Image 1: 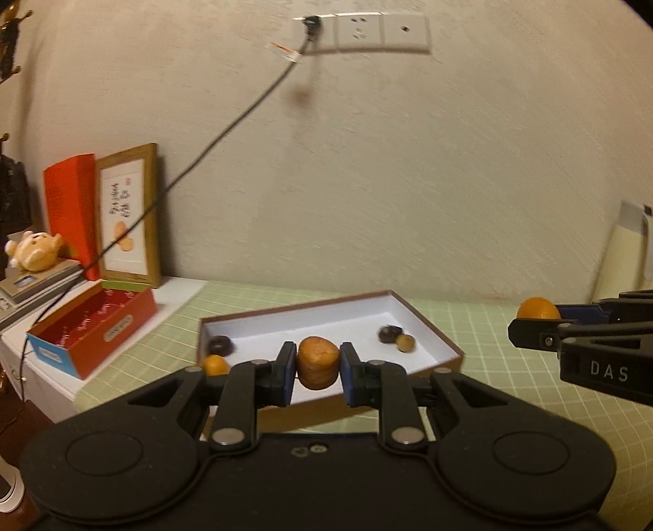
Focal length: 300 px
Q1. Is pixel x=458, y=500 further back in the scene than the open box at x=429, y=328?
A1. Nope.

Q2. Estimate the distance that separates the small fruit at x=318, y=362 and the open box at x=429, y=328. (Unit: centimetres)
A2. 34.1

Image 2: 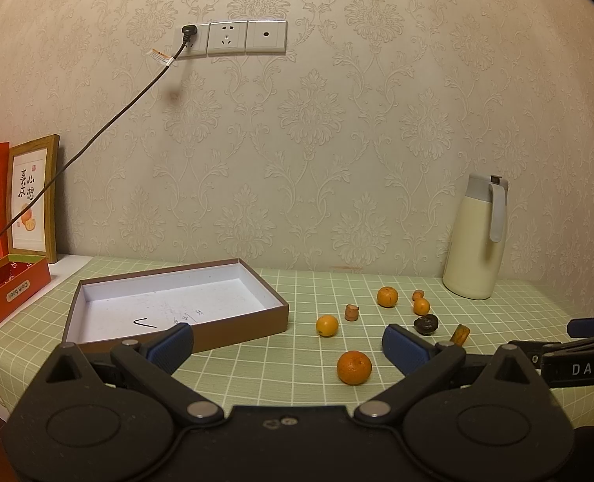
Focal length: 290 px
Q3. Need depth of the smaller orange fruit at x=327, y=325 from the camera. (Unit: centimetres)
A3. 41.9

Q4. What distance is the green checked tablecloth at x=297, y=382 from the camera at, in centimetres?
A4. 32.7

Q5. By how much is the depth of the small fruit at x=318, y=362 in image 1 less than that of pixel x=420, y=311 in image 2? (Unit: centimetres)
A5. 35.6

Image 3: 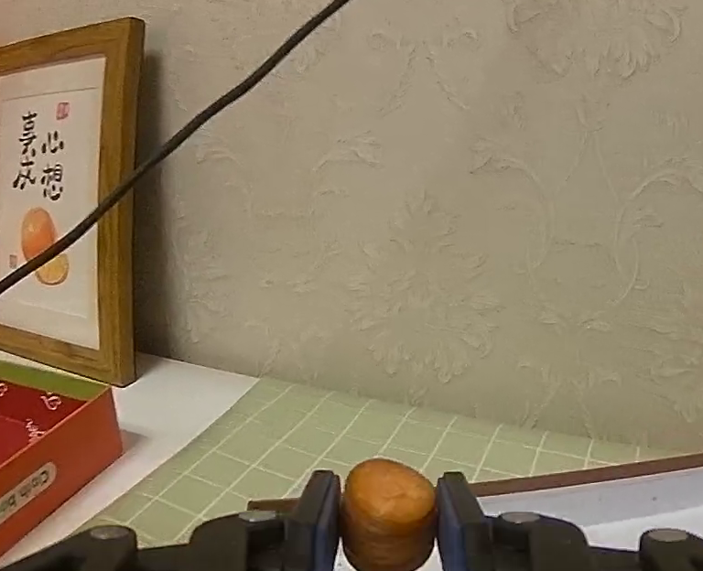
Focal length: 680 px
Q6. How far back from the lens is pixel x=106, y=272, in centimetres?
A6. 62.3

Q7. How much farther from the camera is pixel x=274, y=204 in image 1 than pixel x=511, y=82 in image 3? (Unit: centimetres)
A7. 12.2

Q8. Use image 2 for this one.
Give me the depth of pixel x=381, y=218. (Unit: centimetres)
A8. 65.7

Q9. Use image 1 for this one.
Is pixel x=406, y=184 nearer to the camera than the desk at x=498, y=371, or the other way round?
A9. desk at x=498, y=371

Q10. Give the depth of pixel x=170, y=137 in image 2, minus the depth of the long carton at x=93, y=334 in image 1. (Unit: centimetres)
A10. 21.9

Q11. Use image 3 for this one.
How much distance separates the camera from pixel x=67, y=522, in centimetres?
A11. 42.7

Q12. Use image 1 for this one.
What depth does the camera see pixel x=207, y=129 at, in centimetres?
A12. 58.5

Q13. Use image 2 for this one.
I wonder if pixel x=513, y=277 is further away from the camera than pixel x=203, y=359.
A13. Yep.

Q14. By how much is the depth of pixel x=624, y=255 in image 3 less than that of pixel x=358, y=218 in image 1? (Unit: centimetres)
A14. 9.6

